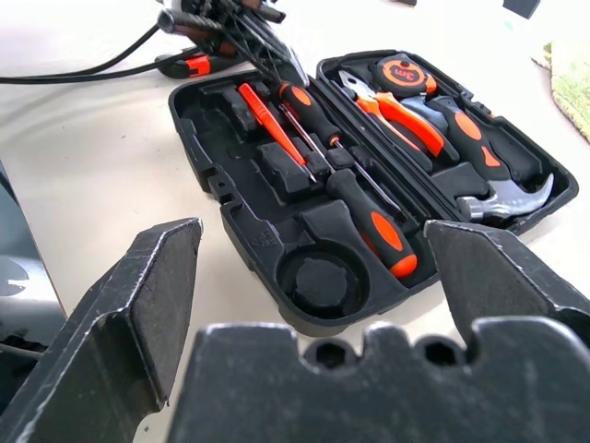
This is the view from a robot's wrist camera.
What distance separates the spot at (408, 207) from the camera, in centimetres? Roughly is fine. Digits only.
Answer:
27
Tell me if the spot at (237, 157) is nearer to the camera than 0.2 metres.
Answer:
Nope.
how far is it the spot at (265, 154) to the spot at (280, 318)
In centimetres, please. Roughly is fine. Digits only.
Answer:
13
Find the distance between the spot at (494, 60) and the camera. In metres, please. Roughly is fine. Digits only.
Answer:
0.47
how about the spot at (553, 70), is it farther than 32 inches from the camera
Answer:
Nope.
